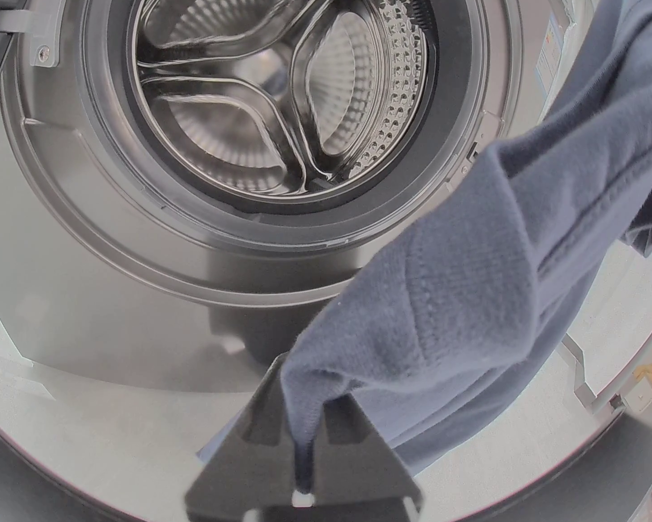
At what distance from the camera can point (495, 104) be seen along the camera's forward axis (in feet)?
0.612

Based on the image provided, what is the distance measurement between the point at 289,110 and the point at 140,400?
0.536 meters

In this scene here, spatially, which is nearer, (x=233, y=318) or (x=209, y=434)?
(x=233, y=318)

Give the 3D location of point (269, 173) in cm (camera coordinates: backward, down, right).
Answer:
(-43.9, -17.6, -11.2)

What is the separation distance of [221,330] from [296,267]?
107 mm

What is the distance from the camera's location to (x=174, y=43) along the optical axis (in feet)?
0.757

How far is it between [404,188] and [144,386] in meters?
0.428

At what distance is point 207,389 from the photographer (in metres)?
0.310

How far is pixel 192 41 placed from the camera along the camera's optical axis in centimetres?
23.8

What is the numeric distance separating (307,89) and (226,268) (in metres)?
0.349

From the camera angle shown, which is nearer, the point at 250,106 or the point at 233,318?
the point at 233,318

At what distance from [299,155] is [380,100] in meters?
0.202

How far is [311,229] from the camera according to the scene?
200mm

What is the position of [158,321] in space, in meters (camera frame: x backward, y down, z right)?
(-0.194, 0.064, -0.162)

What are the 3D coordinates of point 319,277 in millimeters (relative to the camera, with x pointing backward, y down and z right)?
(-239, 17, -6)

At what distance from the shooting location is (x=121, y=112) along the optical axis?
9.3cm

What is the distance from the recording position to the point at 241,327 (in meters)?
0.239

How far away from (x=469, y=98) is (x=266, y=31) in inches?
12.98

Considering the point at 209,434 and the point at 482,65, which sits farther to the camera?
the point at 209,434

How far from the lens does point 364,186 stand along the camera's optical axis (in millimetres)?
250

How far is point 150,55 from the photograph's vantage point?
0.738 feet
